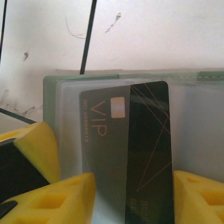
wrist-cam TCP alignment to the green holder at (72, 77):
Left: 4.0 cm, then up: 3.9 cm
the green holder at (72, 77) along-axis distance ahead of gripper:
5.6 cm
